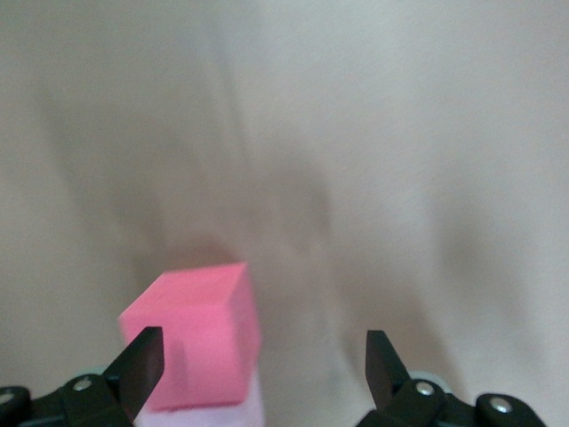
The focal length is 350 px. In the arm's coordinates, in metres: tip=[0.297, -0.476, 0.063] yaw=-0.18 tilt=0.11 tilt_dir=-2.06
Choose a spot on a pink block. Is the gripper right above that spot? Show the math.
Pink block: pixel (202, 307)
Where the gripper would land: (275, 289)
Gap right in the image ≈ -0.032 m
Gap up in the image ≈ 0.018 m (measured in the arm's xy plane; from this camera angle, the point appears below the landing spot)
Image right, in the arm's axes = (cos(yaw), sin(yaw)) = (cos(-0.18), sin(-0.18)) = (0.984, -0.179)
Image up, in the arm's axes = (-sin(yaw), cos(yaw)) = (0.179, 0.984)
Move = gap right · image right + gap up · image up = -0.032 · (0.984, -0.179) + 0.018 · (0.179, 0.984) = (-0.028, 0.023) m
New position = tip + move = (0.297, -0.476) + (-0.028, 0.023) = (0.269, -0.453) m
Length of the move = √((-0.028)² + 0.023²) = 0.036 m
Lined up (within 0.02 m)? 0.036 ≥ 0.02, so no
